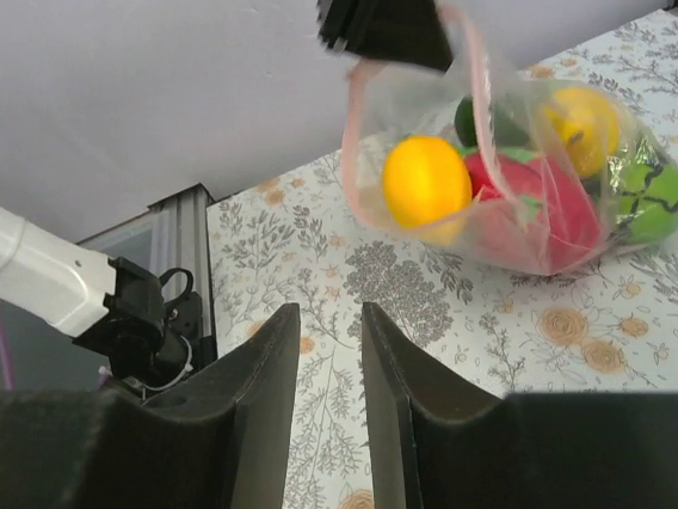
Relative to point (170, 342), point (287, 209) is further back by 151 mm.
The range from the camera to point (211, 24) is 565 mm.
How much farther point (547, 0) is than point (634, 218) from the camera: 255 mm.
